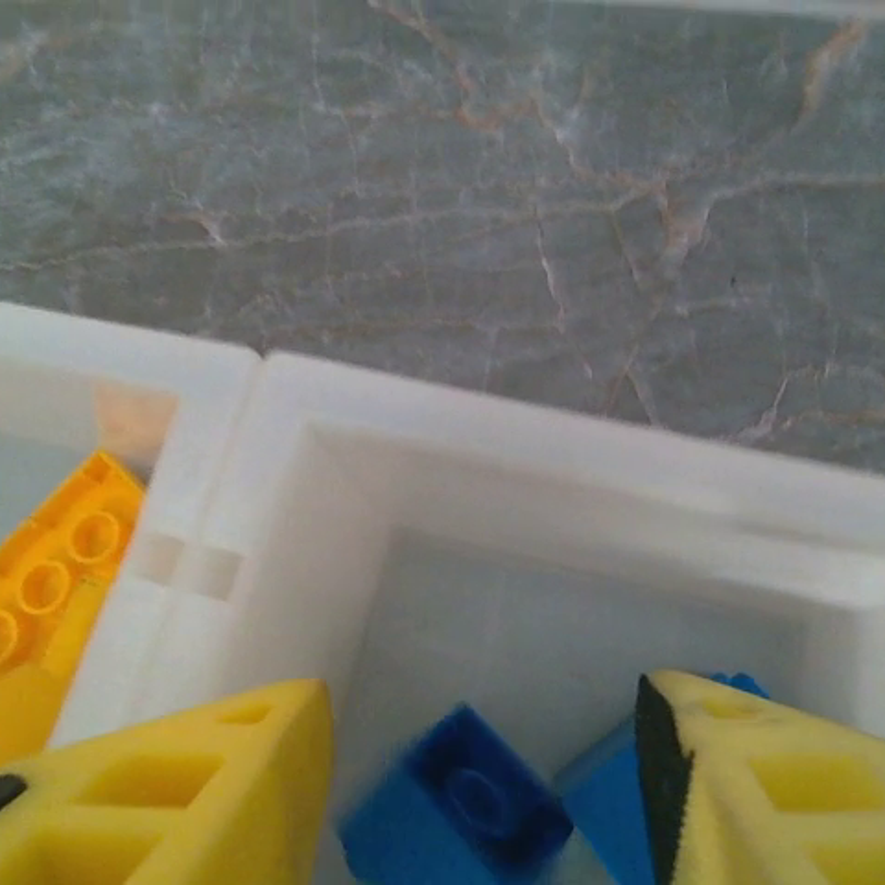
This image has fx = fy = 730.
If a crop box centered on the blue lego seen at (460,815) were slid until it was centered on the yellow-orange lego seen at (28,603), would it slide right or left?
left
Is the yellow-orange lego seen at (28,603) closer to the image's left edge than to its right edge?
yes
